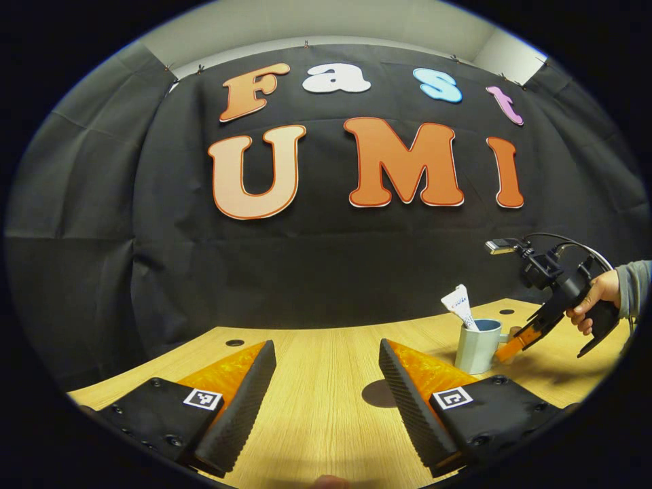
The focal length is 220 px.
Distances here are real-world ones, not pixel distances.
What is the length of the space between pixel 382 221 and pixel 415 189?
0.159 meters

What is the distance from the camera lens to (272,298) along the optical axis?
0.644 metres

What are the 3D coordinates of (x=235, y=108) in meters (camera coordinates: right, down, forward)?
(-0.339, -0.582, 0.611)

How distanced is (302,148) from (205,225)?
16.44 inches

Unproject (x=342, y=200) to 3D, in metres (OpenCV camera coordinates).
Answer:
(0.048, -0.147, 0.618)

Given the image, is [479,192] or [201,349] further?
[479,192]

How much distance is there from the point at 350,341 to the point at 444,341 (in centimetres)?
26.9

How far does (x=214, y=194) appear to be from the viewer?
620 mm

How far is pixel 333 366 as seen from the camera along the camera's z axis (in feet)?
1.372

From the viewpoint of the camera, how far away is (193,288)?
62.6 centimetres

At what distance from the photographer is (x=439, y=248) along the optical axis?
0.632 metres

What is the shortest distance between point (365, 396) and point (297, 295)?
0.408 meters

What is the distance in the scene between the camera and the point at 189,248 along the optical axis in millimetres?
618

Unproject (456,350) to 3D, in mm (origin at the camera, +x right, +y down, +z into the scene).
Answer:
(319, 291, 403)

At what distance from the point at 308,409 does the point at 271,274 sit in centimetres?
45.4

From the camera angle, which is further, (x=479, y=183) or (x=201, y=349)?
(x=479, y=183)

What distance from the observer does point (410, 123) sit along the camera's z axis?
1.954ft

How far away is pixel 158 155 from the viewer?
1.710ft

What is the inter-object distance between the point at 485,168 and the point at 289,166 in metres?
0.704

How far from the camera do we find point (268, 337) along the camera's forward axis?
59.9cm
